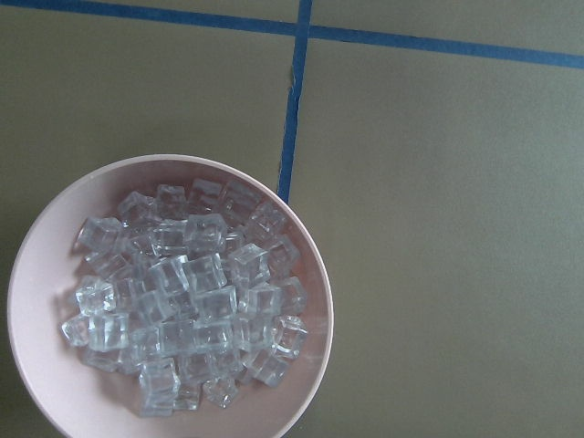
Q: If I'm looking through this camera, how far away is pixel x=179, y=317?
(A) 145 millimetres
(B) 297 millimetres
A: B
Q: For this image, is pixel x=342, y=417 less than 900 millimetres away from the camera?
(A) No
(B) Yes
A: B
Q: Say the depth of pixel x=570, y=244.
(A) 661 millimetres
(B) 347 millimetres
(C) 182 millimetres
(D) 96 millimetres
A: B
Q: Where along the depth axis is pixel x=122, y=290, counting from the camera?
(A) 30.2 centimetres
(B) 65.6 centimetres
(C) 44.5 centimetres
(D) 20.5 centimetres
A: A
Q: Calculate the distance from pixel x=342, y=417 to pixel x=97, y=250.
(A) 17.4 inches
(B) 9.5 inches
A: B
